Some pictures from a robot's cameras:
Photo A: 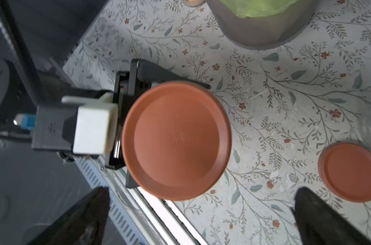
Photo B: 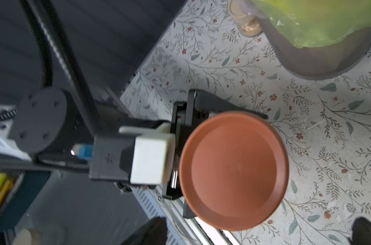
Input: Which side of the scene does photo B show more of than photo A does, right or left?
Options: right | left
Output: left
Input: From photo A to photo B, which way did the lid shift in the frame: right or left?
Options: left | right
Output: right
